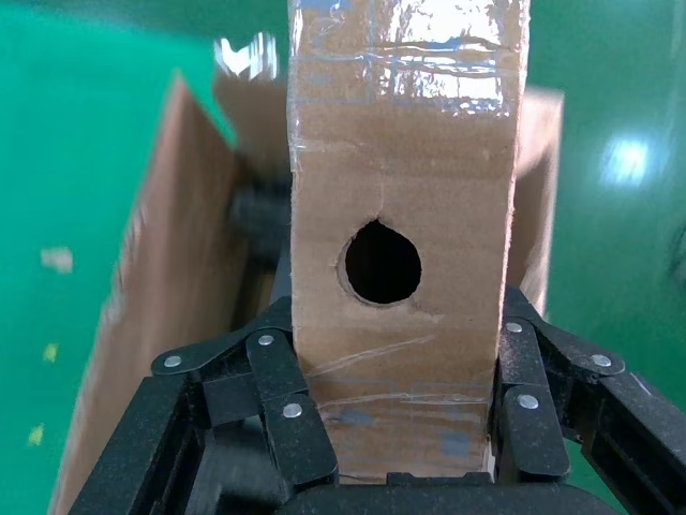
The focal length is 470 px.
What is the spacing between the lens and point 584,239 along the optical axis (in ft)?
1.73

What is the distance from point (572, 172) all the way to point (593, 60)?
0.14m

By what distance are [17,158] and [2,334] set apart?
19.1 centimetres

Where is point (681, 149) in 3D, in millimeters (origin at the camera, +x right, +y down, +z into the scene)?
(407, -130, 527)

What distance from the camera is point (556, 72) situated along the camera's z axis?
534mm

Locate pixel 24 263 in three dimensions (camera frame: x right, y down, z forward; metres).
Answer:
(-0.344, 0.007, 0.534)

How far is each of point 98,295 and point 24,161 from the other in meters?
0.17

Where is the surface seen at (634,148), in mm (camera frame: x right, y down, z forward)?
(347, -130, 528)

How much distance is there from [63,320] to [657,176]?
27.47 inches

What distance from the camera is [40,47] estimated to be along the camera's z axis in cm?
53.8

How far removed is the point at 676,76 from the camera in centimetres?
53.2

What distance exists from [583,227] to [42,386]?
0.63 metres

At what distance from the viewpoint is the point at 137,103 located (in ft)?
1.75

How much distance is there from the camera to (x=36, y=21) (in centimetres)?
53.9

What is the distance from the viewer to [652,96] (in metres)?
0.53

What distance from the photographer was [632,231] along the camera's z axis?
526mm

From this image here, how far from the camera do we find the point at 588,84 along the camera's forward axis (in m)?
0.53

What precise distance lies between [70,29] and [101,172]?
0.16m
